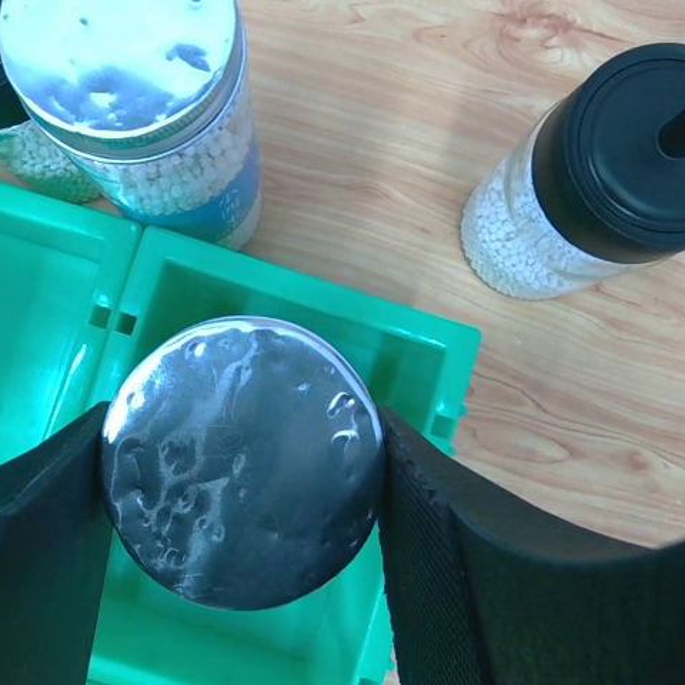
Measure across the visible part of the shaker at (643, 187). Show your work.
Actual size: about 5.9 cm
Opposite edges: (596, 69), (670, 254)
Apparent size = sqrt((670 - 596)^2 + (254 - 69)^2) = 199 px
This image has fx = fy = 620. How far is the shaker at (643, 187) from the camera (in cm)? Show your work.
Distance from the camera = focal length * actual size / apparent size = 620 * 5.9 / 199 = 18.4 cm
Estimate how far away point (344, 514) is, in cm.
11.8
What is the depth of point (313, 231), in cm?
28.8
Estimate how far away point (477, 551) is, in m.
0.068
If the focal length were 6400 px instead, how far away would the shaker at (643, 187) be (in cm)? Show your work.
Distance from the camera = focal length * actual size / apparent size = 6400 * 5.9 / 199 = 189.7 cm
